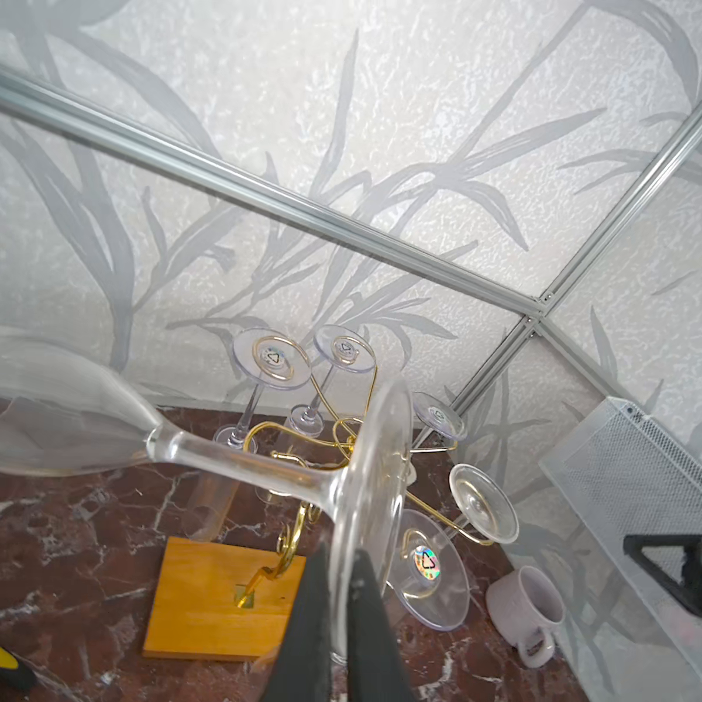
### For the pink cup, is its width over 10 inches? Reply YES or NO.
NO

